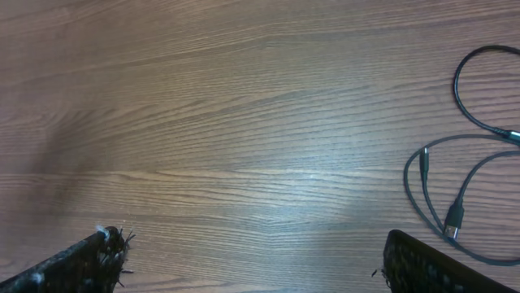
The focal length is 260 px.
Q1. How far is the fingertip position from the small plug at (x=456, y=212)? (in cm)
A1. 33.5 cm

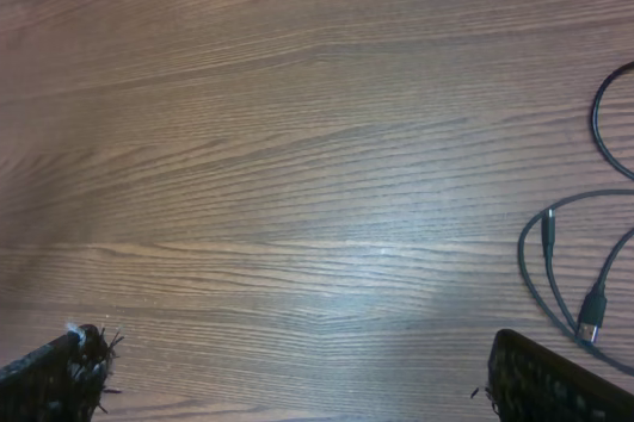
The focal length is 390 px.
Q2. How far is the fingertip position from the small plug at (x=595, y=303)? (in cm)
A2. 33.5 cm

